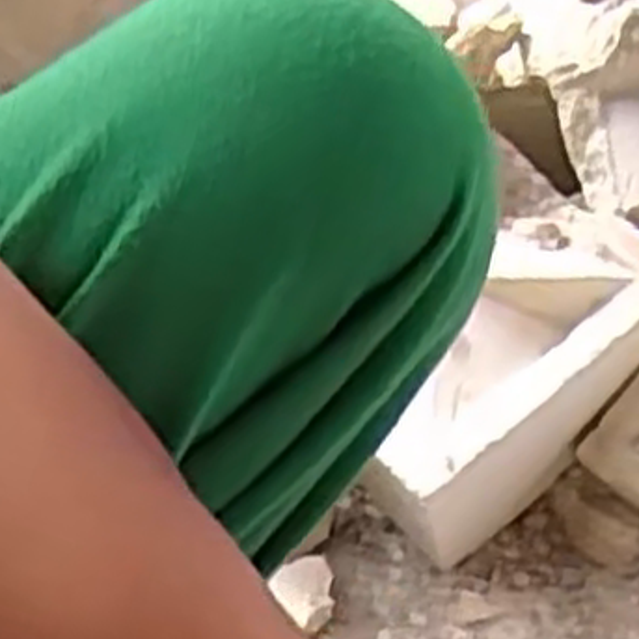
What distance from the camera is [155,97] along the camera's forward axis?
0.34 m

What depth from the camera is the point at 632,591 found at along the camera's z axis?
28.51 inches

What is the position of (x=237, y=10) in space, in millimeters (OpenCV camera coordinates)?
(-20, -77, 338)

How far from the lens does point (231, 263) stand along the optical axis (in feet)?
1.15

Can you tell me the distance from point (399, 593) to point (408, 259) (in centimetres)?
42.5

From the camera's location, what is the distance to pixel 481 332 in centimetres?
73.0

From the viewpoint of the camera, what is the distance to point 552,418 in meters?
0.71

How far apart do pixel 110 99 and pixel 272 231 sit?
2.04 inches

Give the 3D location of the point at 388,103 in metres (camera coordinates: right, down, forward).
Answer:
(0.017, -0.053, 0.328)

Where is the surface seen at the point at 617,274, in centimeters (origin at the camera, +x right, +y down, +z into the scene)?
(16.3, -2.5, 72.7)

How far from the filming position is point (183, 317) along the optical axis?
1.187ft

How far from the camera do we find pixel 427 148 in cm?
33.0

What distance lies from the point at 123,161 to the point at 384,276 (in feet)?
0.23

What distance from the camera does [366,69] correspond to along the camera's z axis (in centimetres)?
33.2

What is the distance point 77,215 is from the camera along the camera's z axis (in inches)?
13.28
